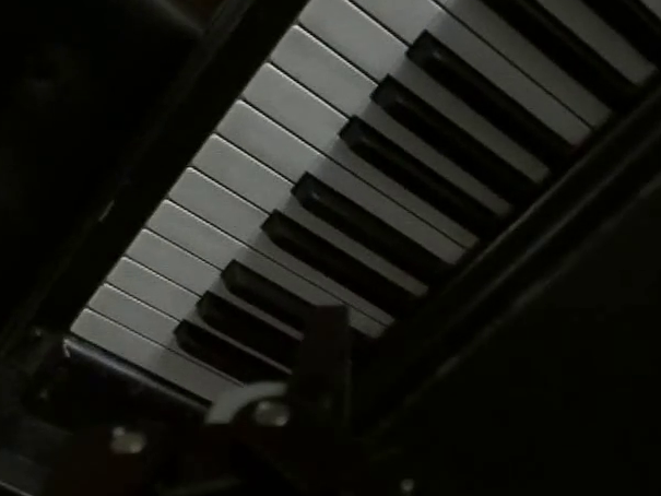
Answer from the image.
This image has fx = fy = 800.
Looking through the camera, pixel (624,262) is about 34.3 cm away.
The distance from pixel (16,379) to pixel (595,48) is 37.3 cm.
From the look of it, pixel (520,178) is 40.0 cm from the camera.
The range from the camera to pixel (595,48) is 35.8 cm.
Relative to the camera, pixel (16,379) is deeper than pixel (433,173) by 9.0 cm.
Seen from the camera, of pixel (129,269) and pixel (536,398) the further one is pixel (129,269).
